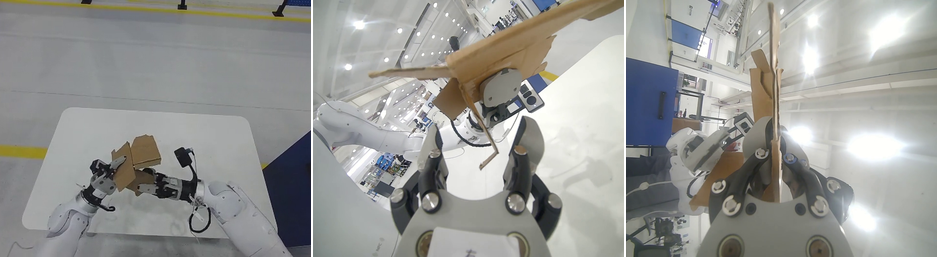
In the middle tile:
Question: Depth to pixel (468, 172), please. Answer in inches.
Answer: 72.9

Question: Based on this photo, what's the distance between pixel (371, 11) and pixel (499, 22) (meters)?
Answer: 4.731

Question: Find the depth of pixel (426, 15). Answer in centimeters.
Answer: 461.0

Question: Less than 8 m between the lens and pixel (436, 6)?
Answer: Yes

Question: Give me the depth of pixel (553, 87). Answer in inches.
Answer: 20.2

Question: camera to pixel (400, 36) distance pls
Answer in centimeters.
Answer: 446.0

